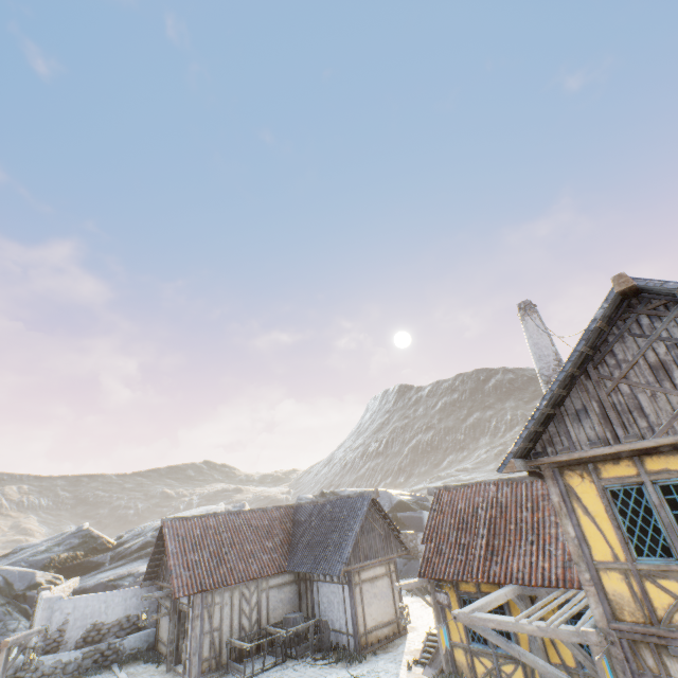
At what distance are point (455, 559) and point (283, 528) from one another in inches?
445

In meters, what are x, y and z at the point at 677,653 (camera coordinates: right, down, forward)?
(5.64, 5.24, 5.65)

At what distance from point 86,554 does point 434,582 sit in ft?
108

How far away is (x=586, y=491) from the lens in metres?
7.02

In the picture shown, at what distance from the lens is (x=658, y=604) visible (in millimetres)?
5934

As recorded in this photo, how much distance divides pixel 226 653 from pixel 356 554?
671 cm

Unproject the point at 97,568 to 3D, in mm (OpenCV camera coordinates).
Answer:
(-20140, 19166, 28328)

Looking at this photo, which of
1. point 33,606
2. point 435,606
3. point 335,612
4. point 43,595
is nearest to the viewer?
point 435,606

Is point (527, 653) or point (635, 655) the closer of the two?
point (635, 655)

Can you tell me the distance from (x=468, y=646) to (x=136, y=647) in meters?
16.4

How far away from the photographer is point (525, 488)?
40.2 feet

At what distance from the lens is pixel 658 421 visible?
20.4ft

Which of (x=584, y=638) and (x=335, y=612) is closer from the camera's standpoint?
(x=584, y=638)

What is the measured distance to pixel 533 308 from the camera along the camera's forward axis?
534 inches

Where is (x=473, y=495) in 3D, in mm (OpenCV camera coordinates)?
(5352, 6241, 13539)

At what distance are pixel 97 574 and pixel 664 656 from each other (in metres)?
35.5

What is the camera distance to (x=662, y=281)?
6.06 m

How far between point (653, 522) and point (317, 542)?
1473 cm

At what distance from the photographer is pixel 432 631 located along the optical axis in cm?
1337

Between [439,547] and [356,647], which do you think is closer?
[439,547]

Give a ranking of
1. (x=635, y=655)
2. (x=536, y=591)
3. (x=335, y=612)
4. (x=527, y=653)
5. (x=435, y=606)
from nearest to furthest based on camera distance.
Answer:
(x=635, y=655), (x=527, y=653), (x=536, y=591), (x=435, y=606), (x=335, y=612)

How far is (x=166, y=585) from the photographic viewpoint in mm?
16766

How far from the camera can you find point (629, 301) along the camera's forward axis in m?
6.88
